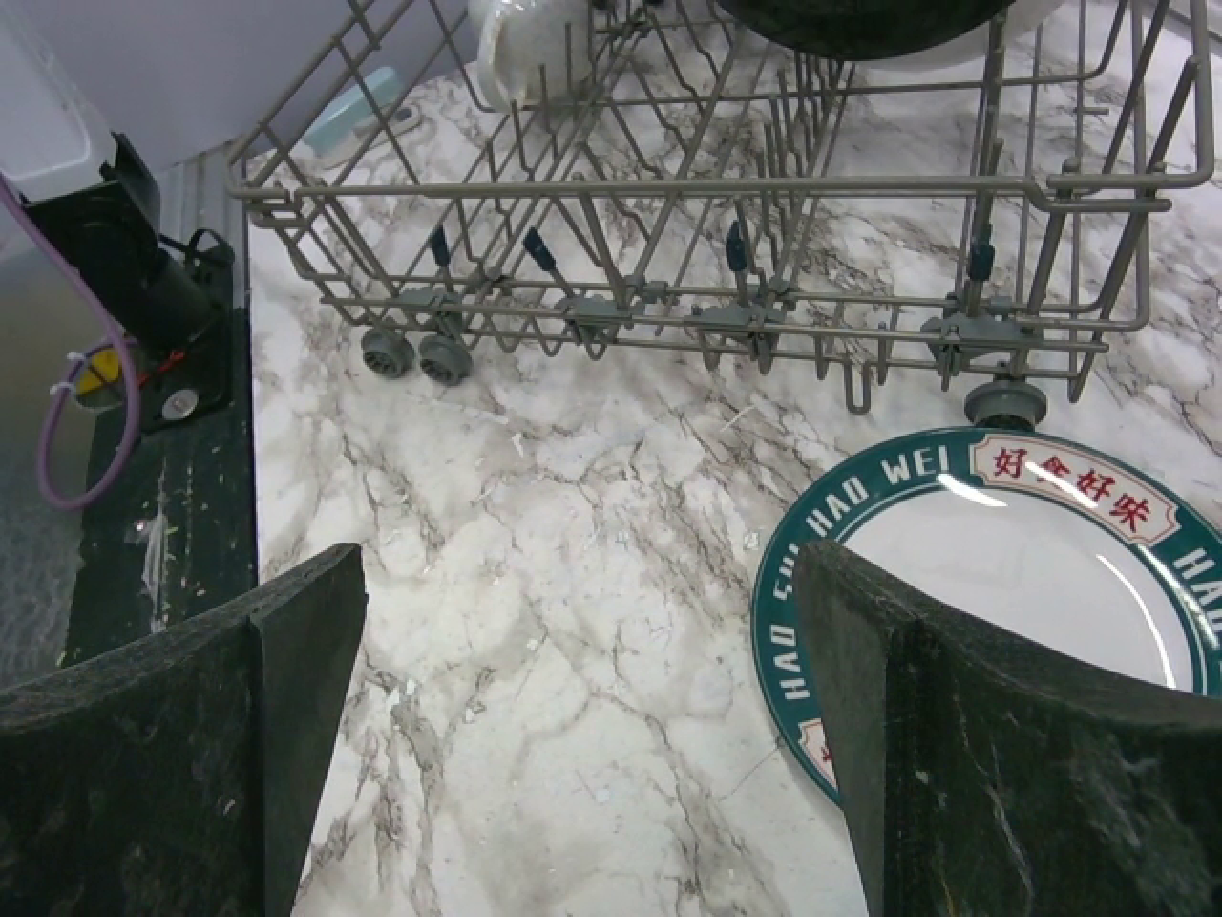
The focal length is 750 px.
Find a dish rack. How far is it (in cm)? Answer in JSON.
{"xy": [905, 249], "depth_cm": 46.8}
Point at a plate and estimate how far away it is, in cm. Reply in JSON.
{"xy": [1033, 533], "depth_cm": 34.9}
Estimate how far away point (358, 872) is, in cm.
34.2
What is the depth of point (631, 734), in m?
0.347
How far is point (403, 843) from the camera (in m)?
0.344
